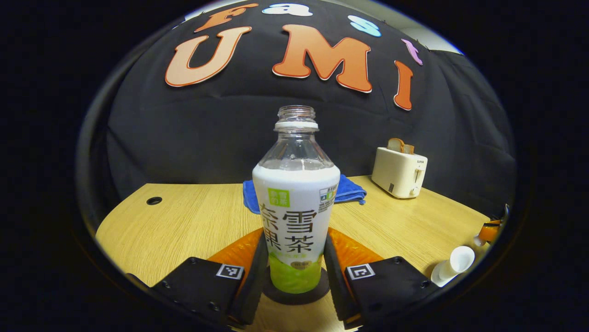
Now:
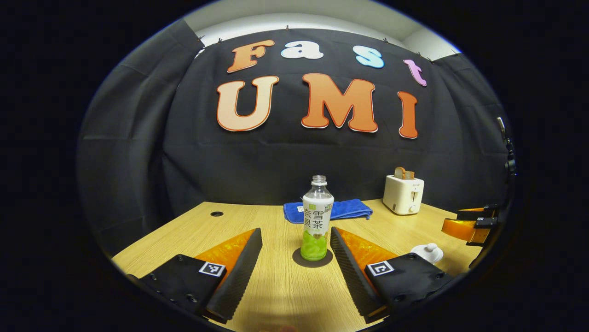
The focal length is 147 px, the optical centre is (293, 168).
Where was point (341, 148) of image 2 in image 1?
[325, 106]
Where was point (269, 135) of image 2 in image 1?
[226, 86]
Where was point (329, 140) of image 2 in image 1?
[310, 94]
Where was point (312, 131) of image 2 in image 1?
[286, 81]
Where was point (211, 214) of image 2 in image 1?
[148, 201]
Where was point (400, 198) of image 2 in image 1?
[401, 176]
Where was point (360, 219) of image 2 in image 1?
[353, 204]
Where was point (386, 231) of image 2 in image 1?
[392, 223]
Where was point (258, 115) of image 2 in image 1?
[215, 63]
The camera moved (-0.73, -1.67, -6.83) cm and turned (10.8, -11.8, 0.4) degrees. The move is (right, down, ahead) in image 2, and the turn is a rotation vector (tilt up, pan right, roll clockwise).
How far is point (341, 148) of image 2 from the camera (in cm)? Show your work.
Same point in image 1: (325, 106)
Lens distortion: too large to triangulate
Depth ~ 23.4 cm
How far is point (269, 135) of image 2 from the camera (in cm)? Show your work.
Same point in image 1: (226, 86)
Lens distortion: too large to triangulate
Depth ~ 22.3 cm
